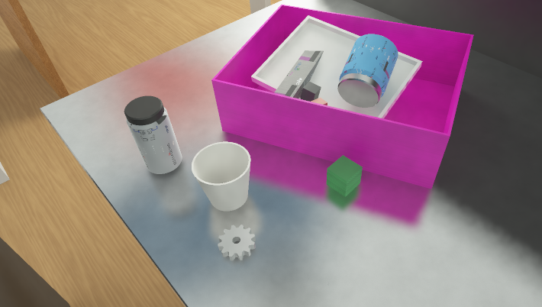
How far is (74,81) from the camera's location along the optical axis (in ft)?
6.98

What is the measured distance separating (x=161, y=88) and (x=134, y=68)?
119 millimetres

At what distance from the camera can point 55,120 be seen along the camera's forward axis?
2.794 ft

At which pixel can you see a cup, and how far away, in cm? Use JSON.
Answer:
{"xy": [221, 170], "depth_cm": 67.9}

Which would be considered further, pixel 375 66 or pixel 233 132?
pixel 233 132

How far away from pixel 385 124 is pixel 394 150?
2.02 inches

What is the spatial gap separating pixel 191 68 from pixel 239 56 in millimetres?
225

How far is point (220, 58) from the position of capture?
38.43 inches

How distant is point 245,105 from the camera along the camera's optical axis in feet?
2.34

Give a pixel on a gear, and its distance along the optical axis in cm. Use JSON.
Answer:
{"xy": [239, 247], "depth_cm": 59.1}

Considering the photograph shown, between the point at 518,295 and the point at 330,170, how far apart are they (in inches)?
12.25

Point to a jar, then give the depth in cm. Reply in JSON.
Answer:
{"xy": [367, 70], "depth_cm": 65.4}

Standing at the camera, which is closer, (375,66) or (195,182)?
(375,66)

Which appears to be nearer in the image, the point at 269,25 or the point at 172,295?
the point at 269,25

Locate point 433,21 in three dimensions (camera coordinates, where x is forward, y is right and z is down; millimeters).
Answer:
(975, 398, -323)

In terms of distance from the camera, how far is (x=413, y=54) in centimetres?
83.0

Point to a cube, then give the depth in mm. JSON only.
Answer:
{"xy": [310, 92], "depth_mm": 710}

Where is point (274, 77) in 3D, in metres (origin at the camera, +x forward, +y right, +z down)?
(0.781, 0.007, -0.147)

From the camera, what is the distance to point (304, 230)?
618mm

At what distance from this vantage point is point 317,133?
68.3cm

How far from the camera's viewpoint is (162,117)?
25.69 inches
